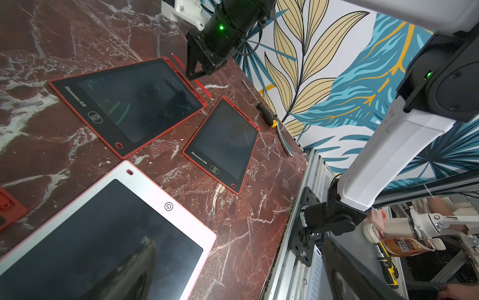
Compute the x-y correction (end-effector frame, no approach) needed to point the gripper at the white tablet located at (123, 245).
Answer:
That's 14.8cm to the left and 11.1cm down.
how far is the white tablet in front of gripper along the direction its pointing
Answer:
Close to 7.8cm.
